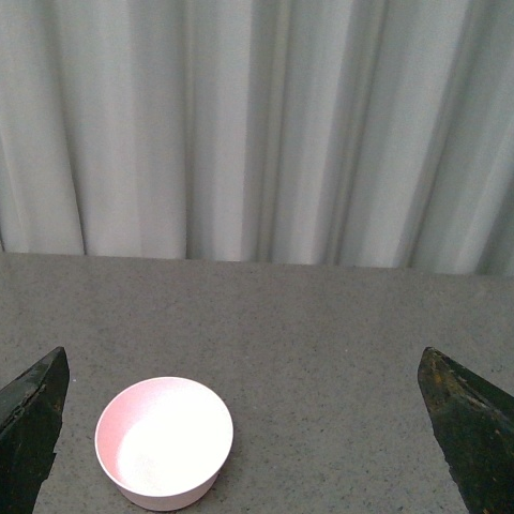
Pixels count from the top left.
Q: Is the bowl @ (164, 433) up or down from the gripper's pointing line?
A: down
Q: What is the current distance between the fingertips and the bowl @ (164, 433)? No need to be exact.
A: approx 36 cm
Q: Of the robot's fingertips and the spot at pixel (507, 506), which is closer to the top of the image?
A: the robot's fingertips
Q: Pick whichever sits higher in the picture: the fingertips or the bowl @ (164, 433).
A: the fingertips
